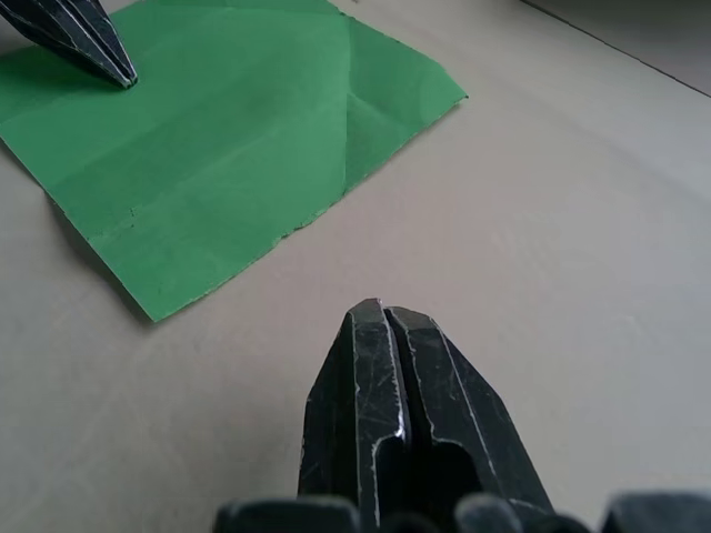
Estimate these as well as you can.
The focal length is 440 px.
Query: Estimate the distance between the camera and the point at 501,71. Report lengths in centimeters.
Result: 19.3 centimeters
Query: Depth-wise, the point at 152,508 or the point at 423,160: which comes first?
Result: the point at 152,508
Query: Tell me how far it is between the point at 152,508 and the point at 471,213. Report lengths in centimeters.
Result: 13.1 centimeters
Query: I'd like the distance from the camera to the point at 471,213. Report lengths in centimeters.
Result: 15.5 centimeters
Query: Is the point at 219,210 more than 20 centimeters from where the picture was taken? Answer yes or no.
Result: no
